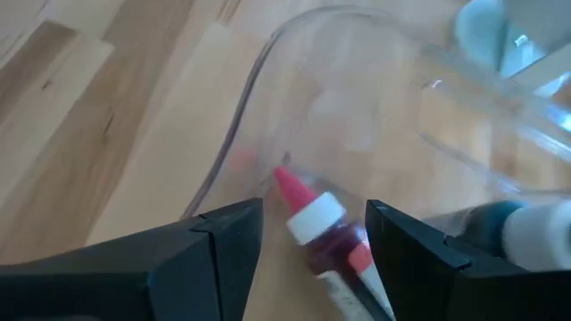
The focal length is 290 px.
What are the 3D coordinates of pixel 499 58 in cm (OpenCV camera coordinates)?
(16.0, -7.9, 22.0)

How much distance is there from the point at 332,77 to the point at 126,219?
15.0cm

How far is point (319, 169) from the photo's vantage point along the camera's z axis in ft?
0.569

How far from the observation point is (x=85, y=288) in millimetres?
35

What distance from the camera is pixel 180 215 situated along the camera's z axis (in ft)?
0.490

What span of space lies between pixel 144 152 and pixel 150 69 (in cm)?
5.3

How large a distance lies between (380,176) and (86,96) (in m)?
0.176

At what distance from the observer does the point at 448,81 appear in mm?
217

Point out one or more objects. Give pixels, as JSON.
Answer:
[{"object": "clear plastic tray", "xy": [268, 62]}, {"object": "red-capped dropper bottle", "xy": [312, 223]}]

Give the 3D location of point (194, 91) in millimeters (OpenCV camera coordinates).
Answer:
(-57, -42, 173)

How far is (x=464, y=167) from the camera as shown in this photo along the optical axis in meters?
0.196

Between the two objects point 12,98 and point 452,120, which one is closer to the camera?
point 12,98

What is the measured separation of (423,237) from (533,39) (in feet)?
0.669

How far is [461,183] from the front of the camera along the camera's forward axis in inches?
7.52

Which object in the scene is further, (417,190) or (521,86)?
(521,86)

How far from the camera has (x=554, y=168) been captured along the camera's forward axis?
212mm

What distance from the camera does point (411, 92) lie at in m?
0.206

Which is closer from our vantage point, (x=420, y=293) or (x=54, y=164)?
(x=420, y=293)
